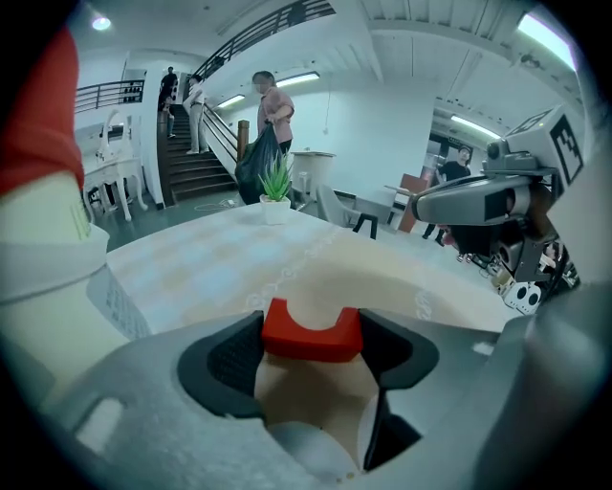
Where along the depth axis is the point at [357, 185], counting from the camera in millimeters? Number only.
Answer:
2693
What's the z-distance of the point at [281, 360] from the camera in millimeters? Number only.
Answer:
87
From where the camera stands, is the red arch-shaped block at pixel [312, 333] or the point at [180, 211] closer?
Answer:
red arch-shaped block at pixel [312, 333]
